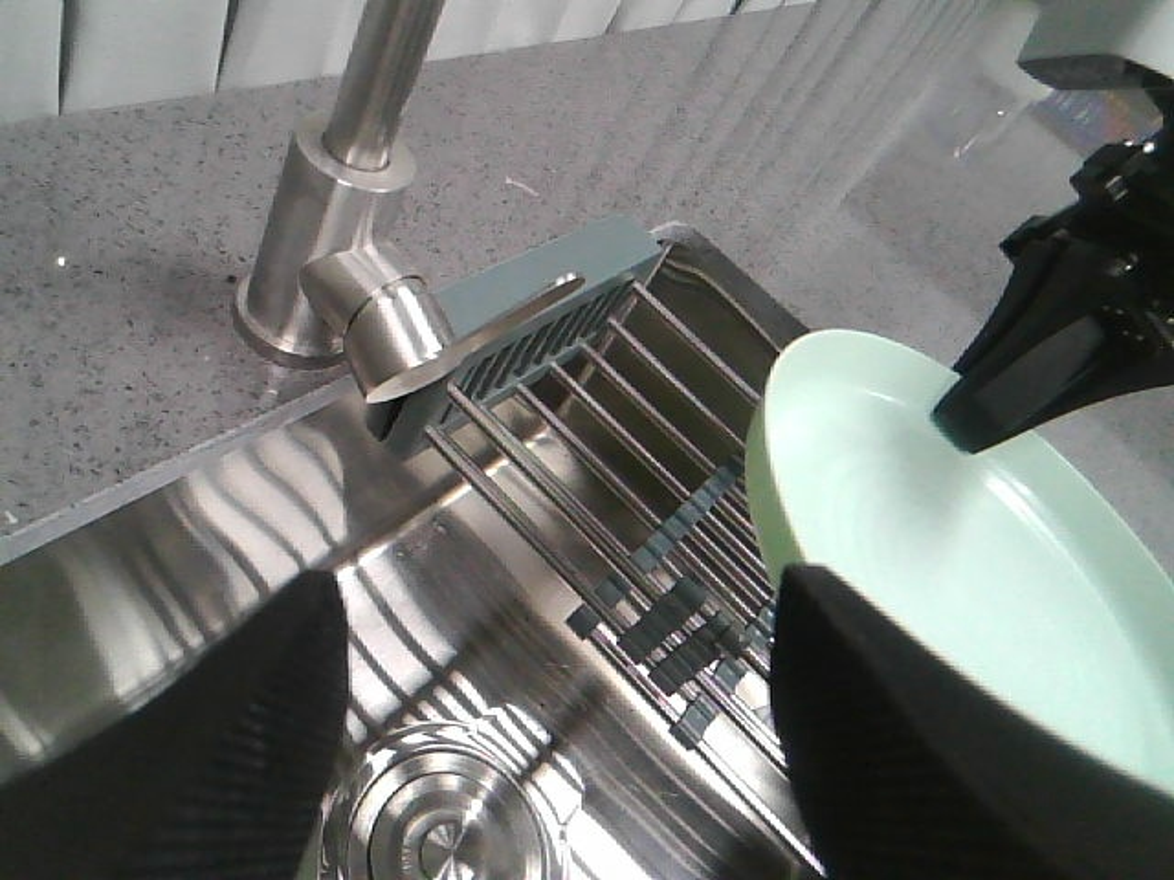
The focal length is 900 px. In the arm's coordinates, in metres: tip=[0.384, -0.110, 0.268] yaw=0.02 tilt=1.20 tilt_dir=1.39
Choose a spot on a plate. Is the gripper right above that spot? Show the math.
Plate: at (991, 587)
Spot straight below the gripper: below the image
Gap right in the image ≈ 0.208 m
Gap up in the image ≈ 0.110 m
Image right, in the arm's axes = (cos(yaw), sin(yaw)) = (cos(0.02), sin(0.02)) = (1.000, 0.020)
Image up, in the arm's axes = (-sin(yaw), cos(yaw)) = (-0.020, 1.000)
Move = gap right · image right + gap up · image up = 0.208 · (1.000, 0.020) + 0.110 · (-0.020, 1.000) = (0.206, 0.114) m
Goal = tip + move = (0.384, -0.110) + (0.206, 0.114) = (0.590, 0.004) m
Length of the move = √(0.206² + 0.114²) = 0.235 m
Lined up (within 0.02 m)? 0.235 ≥ 0.02, so no
